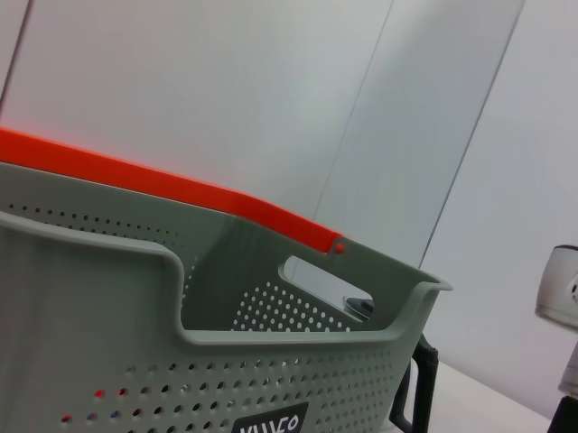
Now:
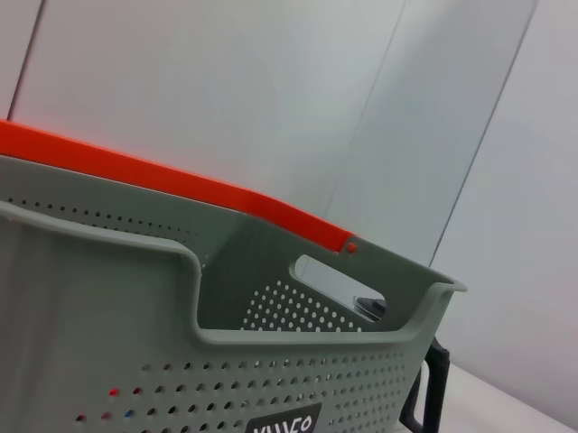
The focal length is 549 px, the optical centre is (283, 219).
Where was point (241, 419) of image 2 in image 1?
[227, 419]
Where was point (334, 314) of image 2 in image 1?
[323, 314]
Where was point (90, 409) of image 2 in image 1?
[76, 411]
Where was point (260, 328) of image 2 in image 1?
[250, 329]
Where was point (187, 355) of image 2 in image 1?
[172, 356]
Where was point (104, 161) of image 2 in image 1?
[91, 165]
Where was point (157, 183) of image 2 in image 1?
[145, 186]
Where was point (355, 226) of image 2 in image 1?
[344, 227]
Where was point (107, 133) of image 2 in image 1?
[95, 137]
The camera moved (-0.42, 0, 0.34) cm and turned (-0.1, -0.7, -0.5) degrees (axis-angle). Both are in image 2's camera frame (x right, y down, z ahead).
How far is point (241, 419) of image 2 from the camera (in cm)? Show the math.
Same point in image 1: (227, 419)
Lens distortion: small
Without the rotation = (227, 419) rotated by (0.1, 0.7, 0.5) degrees = (232, 417)
Parallax in x = 232 − 241 = -9 px, too small to triangulate
Estimated depth ≈ 26.6 cm
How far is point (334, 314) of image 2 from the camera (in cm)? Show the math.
Same point in image 1: (323, 314)
Lens distortion: small
Without the rotation = (323, 314) rotated by (0.1, 0.7, 0.5) degrees = (329, 313)
Parallax in x = 329 − 334 = -5 px, too small to triangulate
Estimated depth ≈ 49.6 cm
